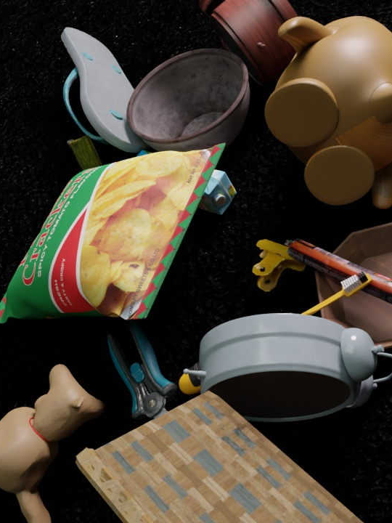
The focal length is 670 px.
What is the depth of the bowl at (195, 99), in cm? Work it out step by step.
Edges: (129, 99), (250, 99)
True size ≈ 13.9 cm
Size in pixels = 250 - 129 = 121 px
Depth = focal length * true size / size in pixels = 670 * 13.9 / 121 = 77.0 cm
